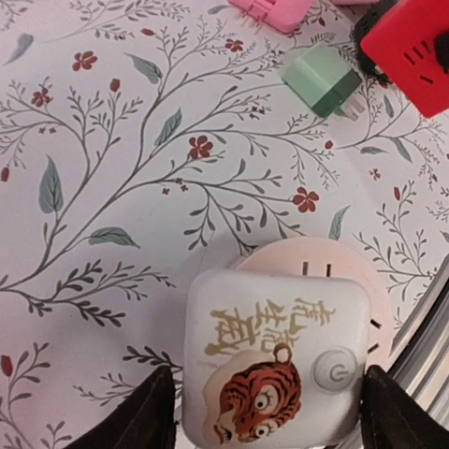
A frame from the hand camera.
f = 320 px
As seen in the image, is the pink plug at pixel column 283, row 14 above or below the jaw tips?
above
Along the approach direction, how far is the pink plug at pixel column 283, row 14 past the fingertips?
19.8 centimeters
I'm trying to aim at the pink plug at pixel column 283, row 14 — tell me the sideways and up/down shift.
right by 1.2 centimeters; up by 14.3 centimeters
